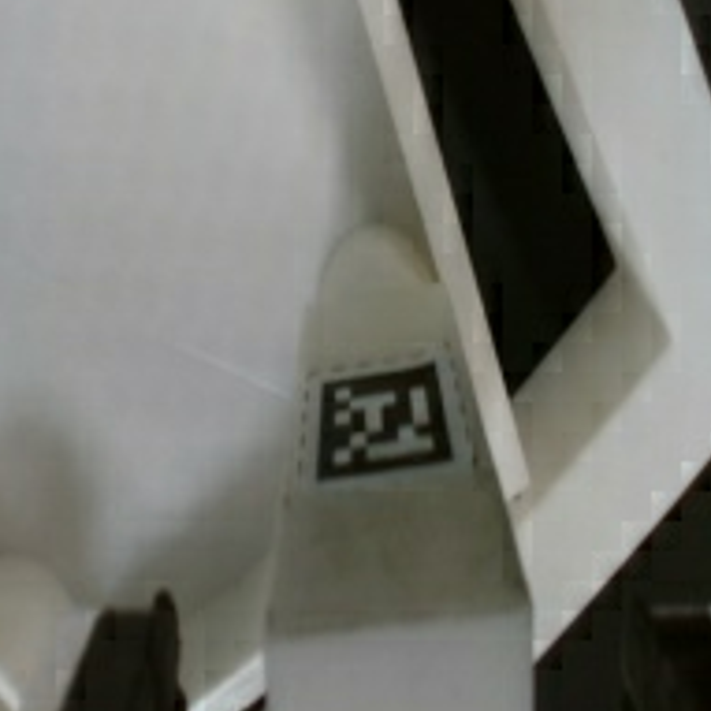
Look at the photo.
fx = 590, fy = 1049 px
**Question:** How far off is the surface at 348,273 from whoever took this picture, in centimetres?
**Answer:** It's about 13.5 centimetres away.

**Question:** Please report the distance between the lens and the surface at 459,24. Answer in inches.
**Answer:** About 5.4 inches from the camera.

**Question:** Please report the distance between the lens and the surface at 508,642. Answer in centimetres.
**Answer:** About 6.5 centimetres from the camera.

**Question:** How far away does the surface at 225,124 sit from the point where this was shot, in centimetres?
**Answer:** Approximately 14.1 centimetres.

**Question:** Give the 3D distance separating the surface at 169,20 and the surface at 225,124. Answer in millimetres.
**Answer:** Around 18 millimetres.

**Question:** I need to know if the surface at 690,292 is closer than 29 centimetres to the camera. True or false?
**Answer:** True

